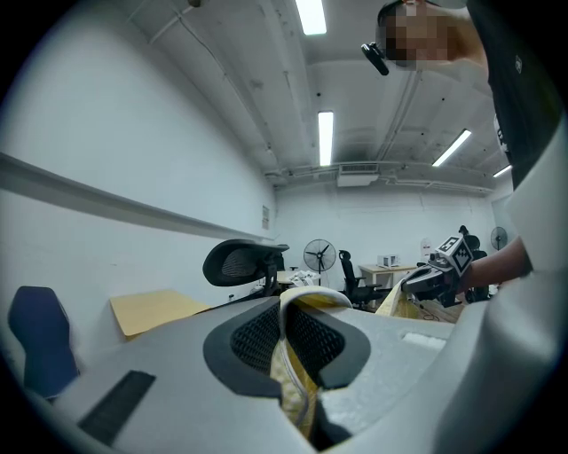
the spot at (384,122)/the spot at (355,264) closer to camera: The spot at (384,122).
